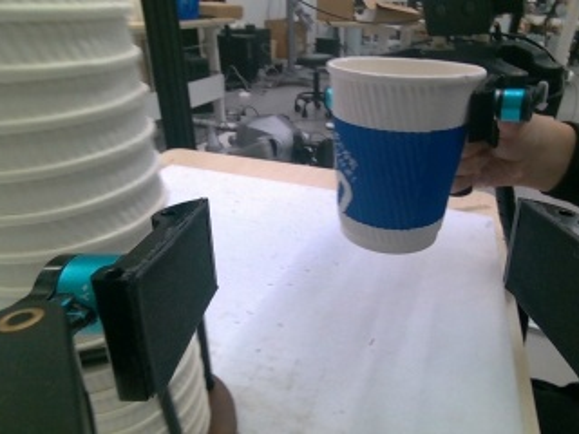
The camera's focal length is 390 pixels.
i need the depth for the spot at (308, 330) 33.8 cm
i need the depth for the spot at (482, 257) 42.4 cm
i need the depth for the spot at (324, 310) 35.9 cm
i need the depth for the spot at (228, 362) 31.2 cm
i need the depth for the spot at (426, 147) 17.5 cm
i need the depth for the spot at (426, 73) 19.7 cm
